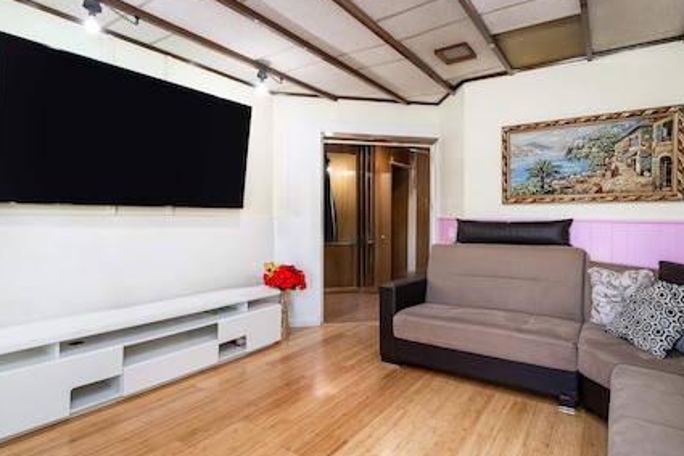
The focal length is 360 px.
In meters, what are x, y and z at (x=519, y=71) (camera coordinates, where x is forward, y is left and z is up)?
(2.99, -1.61, 1.40)

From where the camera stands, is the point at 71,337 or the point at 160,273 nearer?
the point at 71,337

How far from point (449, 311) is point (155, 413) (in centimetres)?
199

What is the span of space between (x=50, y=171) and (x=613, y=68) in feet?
13.0

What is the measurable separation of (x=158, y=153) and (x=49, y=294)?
3.66 ft

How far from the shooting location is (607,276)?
2156 mm

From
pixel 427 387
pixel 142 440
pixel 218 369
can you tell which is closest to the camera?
pixel 142 440

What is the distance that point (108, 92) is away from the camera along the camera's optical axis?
252 cm

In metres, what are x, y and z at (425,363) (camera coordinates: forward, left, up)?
(2.58, -0.64, -0.98)

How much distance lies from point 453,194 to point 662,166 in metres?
1.73

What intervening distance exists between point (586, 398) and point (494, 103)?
8.09 feet

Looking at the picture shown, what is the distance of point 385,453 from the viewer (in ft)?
5.79

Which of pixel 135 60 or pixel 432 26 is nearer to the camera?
pixel 432 26

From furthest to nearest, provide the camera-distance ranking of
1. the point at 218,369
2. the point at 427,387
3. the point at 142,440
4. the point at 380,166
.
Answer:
the point at 380,166 > the point at 218,369 > the point at 427,387 > the point at 142,440

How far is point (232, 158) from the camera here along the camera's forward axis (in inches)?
130

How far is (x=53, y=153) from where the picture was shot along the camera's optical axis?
235 cm

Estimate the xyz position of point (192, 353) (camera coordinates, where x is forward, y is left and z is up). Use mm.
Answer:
(2684, 1012, -872)

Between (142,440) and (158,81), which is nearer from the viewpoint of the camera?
(142,440)

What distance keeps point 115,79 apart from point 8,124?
0.63 meters

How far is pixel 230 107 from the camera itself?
321 centimetres

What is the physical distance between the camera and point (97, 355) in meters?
2.25

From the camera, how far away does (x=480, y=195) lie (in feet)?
10.8

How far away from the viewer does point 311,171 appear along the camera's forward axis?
3.80 metres
